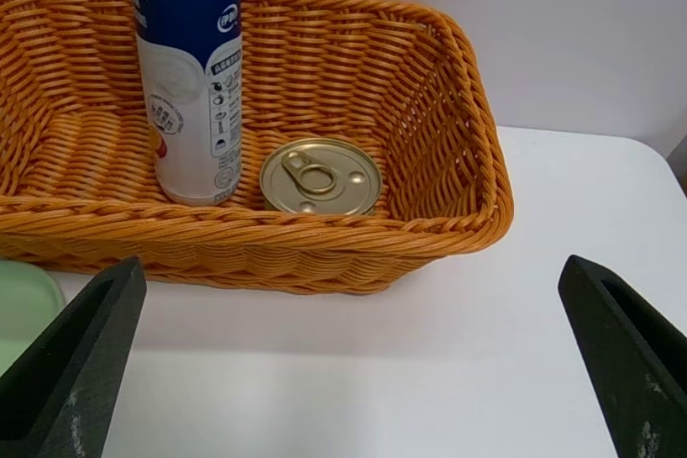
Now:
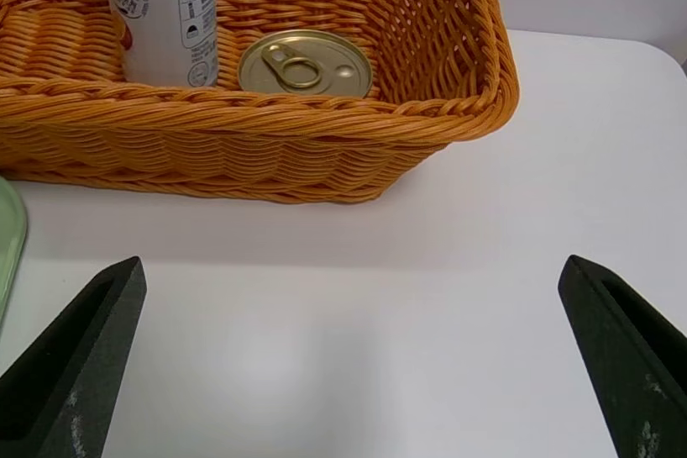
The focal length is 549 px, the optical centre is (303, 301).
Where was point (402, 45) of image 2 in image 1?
[408, 148]
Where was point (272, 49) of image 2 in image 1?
[291, 156]
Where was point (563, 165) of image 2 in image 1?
[559, 255]
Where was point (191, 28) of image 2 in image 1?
[220, 142]
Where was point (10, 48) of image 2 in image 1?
[54, 148]
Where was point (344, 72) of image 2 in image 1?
[356, 178]
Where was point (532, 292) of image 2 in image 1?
[532, 380]
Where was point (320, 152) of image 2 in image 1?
[335, 258]
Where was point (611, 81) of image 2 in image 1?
[603, 174]
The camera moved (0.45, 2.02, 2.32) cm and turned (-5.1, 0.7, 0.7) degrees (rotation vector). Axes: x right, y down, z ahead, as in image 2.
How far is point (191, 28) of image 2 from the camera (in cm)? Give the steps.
Same point in image 1: (220, 142)
Lens distortion: small
With the camera's turn undone = (220, 142) rotated by (5.1, -0.7, -0.7) degrees = (208, 88)
Parallax in y = 88 - 28 = 60 px
Pixels from centre = 88 - 301 = -213 px
Depth = (focal length × move down - pixels from centre × move ahead) / parallax = (549 × 2.02 - (-213) × 2.32) / 60 = (1108.98 - (-494.16)) / 60 = 1603.14 / 60 = 26.7 cm
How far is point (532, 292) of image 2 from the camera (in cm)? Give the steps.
Same point in image 1: (532, 380)
Lens distortion: small
With the camera's turn undone = (532, 380) rotated by (5.1, -0.7, -0.7) degrees = (523, 328)
Parallax in y = 328 - 292 = 36 px
Pixels from centre = 328 - 301 = 27 px
Depth = (focal length × move down - pixels from centre × move ahead) / parallax = (549 × 2.02 - 27 × 2.32) / 36 = (1108.98 - 62.64) / 36 = 1046.34 / 36 = 29.1 cm
